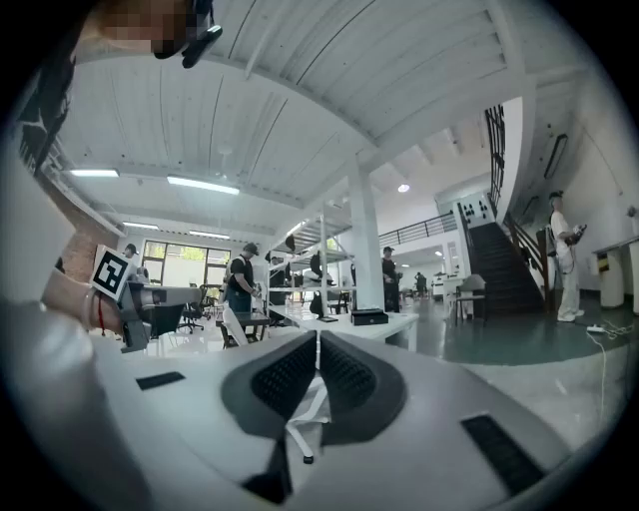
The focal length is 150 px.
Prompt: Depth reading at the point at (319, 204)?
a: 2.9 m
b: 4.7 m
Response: a: 2.9 m

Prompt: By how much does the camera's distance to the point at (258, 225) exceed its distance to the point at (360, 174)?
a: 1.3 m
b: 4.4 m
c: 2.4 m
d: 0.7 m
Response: c: 2.4 m

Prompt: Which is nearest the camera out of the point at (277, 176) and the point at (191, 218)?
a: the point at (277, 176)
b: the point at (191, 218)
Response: a: the point at (277, 176)

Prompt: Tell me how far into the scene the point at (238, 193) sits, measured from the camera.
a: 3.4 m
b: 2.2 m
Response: b: 2.2 m

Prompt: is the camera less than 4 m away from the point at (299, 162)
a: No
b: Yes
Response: b: Yes

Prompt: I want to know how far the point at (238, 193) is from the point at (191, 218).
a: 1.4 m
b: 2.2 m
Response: b: 2.2 m

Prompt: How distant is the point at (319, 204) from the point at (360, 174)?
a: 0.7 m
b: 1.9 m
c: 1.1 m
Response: c: 1.1 m

